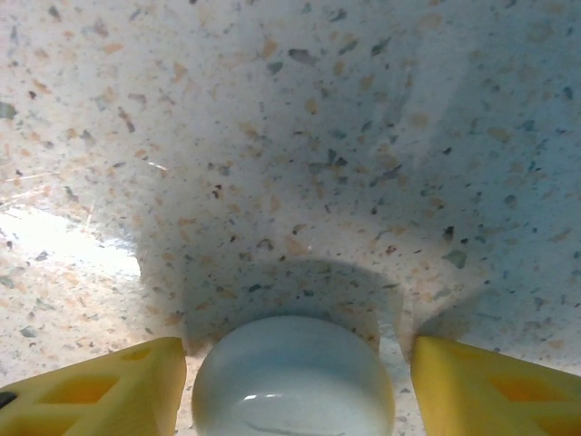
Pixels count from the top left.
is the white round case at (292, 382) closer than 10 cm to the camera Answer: yes
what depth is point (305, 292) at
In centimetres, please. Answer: 8.6
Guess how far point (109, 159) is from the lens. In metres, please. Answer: 0.074
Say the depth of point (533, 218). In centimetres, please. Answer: 7.5
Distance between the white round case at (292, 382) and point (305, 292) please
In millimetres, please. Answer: 21
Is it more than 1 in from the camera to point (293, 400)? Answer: yes
